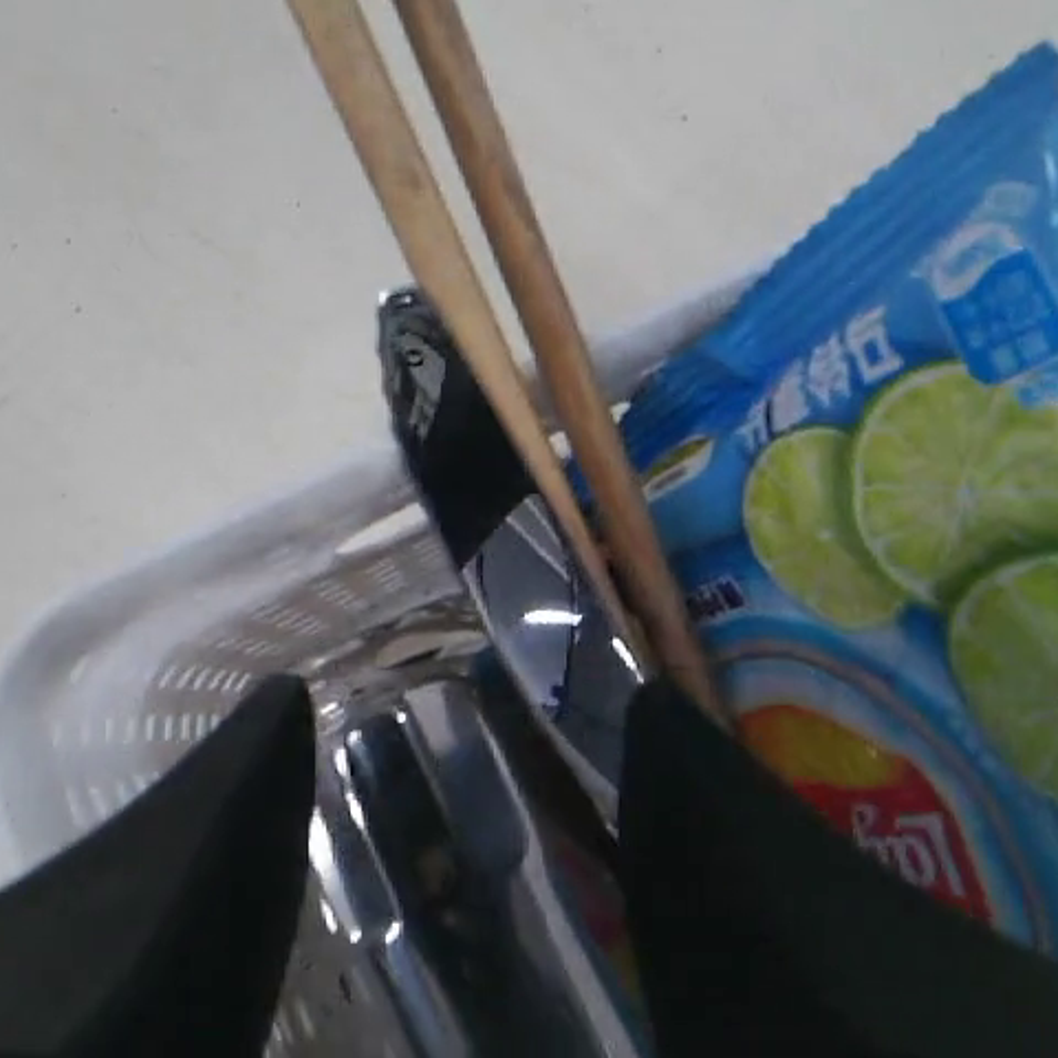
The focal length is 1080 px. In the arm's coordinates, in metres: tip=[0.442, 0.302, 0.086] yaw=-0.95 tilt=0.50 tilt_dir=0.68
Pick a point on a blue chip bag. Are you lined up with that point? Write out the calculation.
Blue chip bag: pixel (893, 461)
Going straight down, the gripper lands at: (452, 726)
Offset right in the picture ≈ 0.042 m
Offset up in the picture ≈ 0.034 m
Picture right, in the arm's axes = (cos(yaw), sin(yaw)) = (cos(-0.95), sin(-0.95)) = (0.582, -0.813)
Picture up, in the arm's axes = (-sin(yaw), cos(yaw)) = (0.813, 0.582)
Move = offset right × picture right + offset up × picture up = 0.042 × (0.582, -0.813) + 0.034 × (0.813, 0.582) = (0.052, -0.014) m
Target = tip + move = (0.442, 0.302) + (0.052, -0.014) = (0.494, 0.288) m
Length of the move = √(0.052² + (-0.014)²) = 0.054 m
Lined up (within 0.02 m)? 0.054 ≥ 0.02, so no
